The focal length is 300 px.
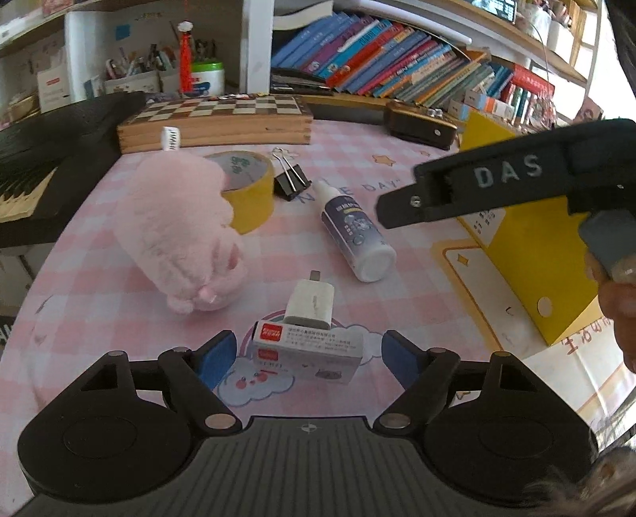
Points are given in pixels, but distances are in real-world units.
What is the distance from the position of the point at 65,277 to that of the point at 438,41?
2.543 feet

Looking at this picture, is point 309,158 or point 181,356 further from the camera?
point 309,158

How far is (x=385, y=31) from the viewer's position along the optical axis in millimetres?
469

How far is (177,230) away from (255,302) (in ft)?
0.238

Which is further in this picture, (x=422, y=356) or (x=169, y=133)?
(x=169, y=133)

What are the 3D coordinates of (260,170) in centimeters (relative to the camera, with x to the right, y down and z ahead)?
(-4.2, -8.4, 25.5)

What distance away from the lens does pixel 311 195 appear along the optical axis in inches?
11.81

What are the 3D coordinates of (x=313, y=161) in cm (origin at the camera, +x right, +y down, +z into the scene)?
(0.8, -13.2, 36.5)

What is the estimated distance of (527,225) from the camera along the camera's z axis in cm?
20.3

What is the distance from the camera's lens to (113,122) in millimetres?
347

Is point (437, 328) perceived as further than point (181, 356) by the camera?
Yes

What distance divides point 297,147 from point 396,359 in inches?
13.67

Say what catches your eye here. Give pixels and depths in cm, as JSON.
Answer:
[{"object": "desk", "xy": [99, 310], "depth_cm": 17.1}, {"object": "small box", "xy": [306, 350], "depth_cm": 13.9}]

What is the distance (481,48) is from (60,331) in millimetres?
1005

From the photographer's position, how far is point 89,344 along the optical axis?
0.151m

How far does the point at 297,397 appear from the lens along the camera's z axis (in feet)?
0.491

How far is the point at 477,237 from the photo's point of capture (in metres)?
0.269

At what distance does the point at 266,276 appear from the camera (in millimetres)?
212
